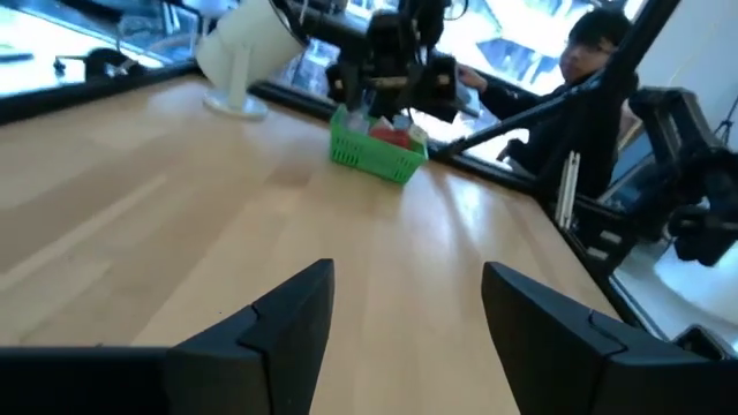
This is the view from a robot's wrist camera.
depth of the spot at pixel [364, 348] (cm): 28.4
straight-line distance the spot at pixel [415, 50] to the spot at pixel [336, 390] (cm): 45.5
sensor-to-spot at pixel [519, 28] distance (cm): 315.8
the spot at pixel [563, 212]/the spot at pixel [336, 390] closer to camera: spot at pixel [336, 390]
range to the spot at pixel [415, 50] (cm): 52.7
